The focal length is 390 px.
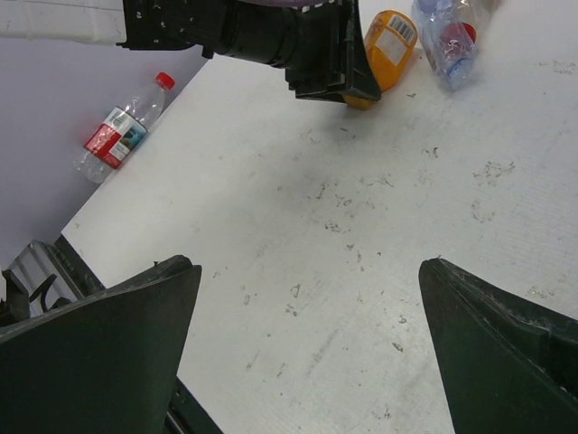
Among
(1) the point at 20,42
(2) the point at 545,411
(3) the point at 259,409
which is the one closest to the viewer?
(2) the point at 545,411

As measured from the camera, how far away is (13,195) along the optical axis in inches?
26.24

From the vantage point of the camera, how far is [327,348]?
1.186 feet

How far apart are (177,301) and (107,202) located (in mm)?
605

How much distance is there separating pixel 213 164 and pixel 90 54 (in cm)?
29.6

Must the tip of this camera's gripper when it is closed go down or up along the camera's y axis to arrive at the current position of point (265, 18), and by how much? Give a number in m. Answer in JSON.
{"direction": "up", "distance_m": 0.196}

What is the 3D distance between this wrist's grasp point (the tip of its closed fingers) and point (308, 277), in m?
0.265

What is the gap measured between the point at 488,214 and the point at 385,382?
176 mm

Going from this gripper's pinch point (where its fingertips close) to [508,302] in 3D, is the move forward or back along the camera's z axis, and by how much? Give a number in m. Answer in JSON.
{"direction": "back", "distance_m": 0.057}

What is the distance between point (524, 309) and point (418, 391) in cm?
25.2

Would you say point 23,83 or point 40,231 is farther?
point 40,231

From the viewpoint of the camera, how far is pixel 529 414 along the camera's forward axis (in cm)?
7.3

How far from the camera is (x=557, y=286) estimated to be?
0.293 meters

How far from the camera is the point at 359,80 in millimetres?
412

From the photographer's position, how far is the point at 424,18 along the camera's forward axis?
473 mm

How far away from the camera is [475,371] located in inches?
3.83

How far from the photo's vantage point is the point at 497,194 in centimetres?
35.4

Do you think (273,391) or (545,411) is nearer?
(545,411)

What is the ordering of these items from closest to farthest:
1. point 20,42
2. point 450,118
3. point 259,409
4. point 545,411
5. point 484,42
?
1. point 545,411
2. point 259,409
3. point 450,118
4. point 484,42
5. point 20,42

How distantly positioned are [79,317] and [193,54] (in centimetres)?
78.1

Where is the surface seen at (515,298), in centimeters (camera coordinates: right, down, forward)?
(5.8, 2.1, 9.6)

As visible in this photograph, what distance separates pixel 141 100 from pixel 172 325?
0.677 meters

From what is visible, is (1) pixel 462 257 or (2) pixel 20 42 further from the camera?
(2) pixel 20 42

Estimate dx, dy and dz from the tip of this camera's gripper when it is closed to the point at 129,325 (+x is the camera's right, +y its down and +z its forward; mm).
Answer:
(-46, 8, -51)

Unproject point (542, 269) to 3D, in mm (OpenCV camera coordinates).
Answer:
(207, 43, 305)

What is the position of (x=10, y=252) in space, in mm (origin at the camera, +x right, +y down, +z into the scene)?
(-474, 61, 696)

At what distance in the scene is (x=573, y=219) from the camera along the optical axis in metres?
0.311
